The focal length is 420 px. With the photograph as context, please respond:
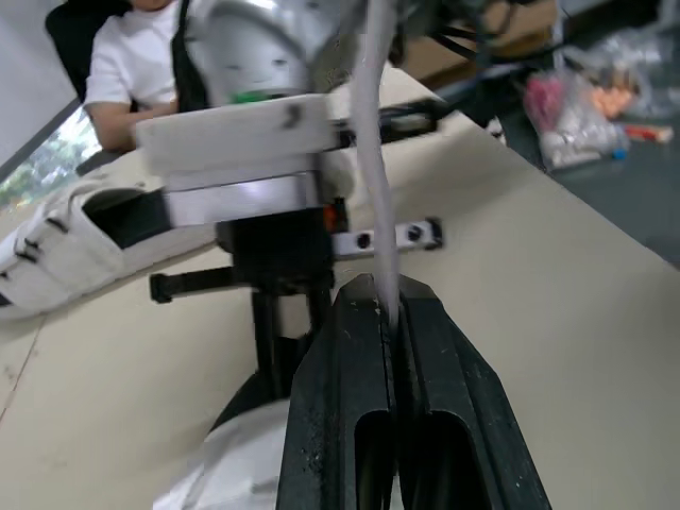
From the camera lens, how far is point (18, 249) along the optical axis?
1.002 ft

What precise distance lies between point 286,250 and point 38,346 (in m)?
0.28

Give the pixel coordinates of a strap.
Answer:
(370, 129)

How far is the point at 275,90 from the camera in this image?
0.519ft

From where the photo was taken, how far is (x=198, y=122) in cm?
9.8

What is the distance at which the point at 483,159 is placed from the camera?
0.958 feet

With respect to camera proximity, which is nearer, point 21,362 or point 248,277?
point 248,277

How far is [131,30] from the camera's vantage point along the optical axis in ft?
3.31

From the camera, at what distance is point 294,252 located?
147 millimetres

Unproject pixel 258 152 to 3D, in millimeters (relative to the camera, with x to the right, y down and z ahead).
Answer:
(-20, -26, 104)

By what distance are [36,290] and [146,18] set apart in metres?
0.96

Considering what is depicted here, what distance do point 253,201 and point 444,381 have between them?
2.71 inches

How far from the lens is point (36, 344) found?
314 millimetres

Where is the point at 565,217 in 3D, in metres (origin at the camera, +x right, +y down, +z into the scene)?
(0.126, -0.021, 0.231)

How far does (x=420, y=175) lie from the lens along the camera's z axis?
303 mm

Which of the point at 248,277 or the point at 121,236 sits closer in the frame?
the point at 248,277

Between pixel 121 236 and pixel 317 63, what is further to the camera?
pixel 121 236
